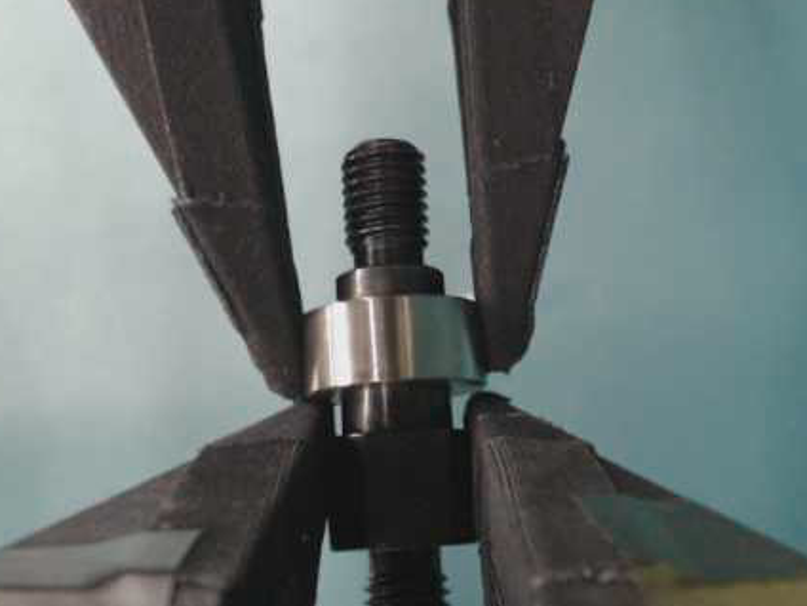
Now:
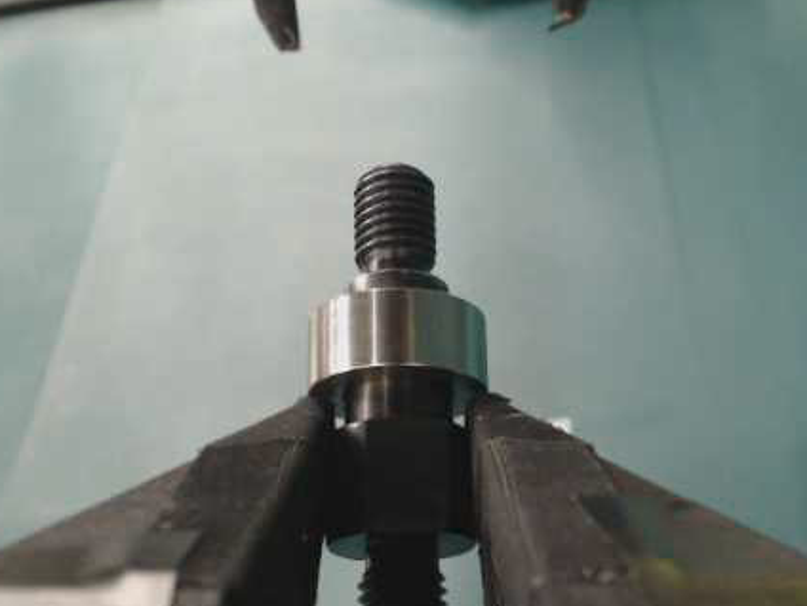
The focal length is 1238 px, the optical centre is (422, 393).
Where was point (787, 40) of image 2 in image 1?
out of view
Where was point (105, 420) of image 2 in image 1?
out of view
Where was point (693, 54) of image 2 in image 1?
out of view
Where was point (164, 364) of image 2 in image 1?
[38, 241]
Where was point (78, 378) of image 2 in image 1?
out of view
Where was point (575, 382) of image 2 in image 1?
hidden
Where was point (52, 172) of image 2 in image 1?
out of view
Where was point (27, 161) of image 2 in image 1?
out of view
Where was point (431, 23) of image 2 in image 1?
out of view
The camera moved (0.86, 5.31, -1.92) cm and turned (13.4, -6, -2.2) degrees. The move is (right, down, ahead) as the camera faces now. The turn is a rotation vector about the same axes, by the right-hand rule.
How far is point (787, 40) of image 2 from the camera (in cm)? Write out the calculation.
In image 1: out of view, so can't triangulate
Depth by eye ≈ 50.6 cm
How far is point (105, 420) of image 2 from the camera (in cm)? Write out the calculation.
In image 1: out of view, so can't triangulate
Depth by eye ≈ 42.0 cm
